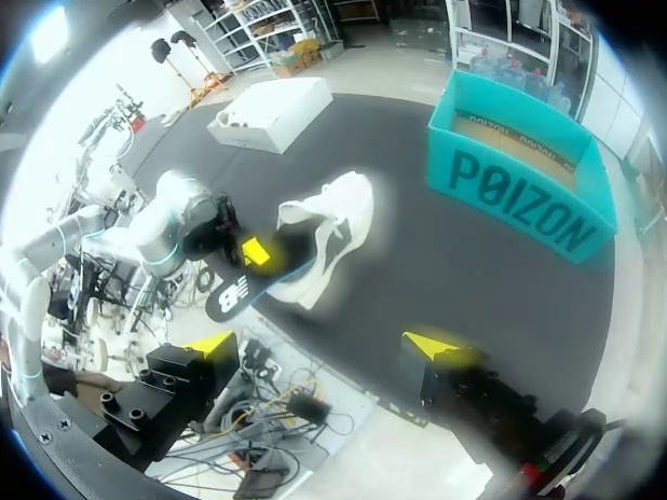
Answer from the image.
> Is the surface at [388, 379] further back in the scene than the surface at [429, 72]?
no
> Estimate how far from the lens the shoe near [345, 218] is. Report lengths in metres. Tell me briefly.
Estimated at 0.385 metres.
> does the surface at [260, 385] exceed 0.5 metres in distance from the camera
yes
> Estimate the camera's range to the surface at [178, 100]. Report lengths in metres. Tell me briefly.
It's about 2.992 metres away.
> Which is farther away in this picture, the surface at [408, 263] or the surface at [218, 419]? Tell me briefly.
It's the surface at [218, 419].
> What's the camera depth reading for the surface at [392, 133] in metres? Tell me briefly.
0.522 metres, roughly.
